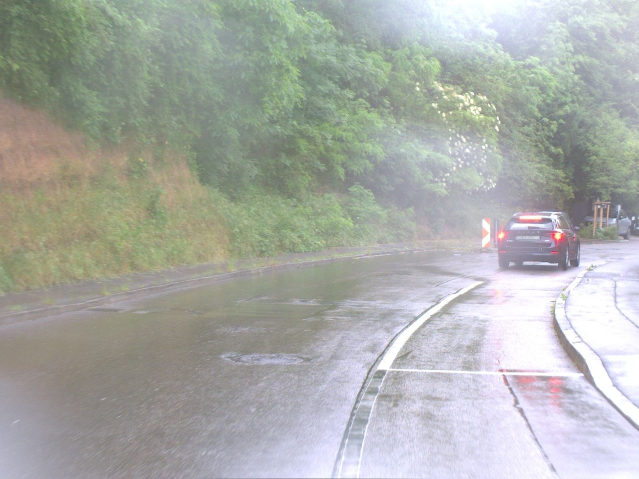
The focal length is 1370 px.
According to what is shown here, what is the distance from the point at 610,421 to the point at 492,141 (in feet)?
140

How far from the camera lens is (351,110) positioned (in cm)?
4705

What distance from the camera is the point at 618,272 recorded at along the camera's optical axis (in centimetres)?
3156

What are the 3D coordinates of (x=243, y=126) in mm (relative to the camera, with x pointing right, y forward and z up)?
(-1961, 35180, 2891)

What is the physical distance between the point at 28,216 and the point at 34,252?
1.33 m

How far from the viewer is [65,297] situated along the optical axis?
63.2 ft

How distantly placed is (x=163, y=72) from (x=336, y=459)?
2332cm

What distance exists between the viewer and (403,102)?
51.6m

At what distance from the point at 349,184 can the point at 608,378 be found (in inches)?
1383

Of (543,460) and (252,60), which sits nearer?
(543,460)

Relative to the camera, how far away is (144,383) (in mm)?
12099

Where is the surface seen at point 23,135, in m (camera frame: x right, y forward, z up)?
(-5.33, 24.60, 1.86)

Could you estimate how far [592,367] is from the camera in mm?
13826

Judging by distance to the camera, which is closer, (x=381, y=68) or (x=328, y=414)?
(x=328, y=414)

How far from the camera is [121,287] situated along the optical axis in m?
22.2

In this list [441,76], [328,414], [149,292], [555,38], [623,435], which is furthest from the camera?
[555,38]

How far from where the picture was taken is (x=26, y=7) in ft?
81.0

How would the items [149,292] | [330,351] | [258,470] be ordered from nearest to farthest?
[258,470]
[330,351]
[149,292]

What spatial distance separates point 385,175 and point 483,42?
12.4 metres

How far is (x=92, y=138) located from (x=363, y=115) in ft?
63.4

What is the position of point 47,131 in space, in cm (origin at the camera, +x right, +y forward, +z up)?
(-510, 2560, 202)

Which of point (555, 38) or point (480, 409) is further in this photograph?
point (555, 38)

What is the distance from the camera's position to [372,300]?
23.5 metres
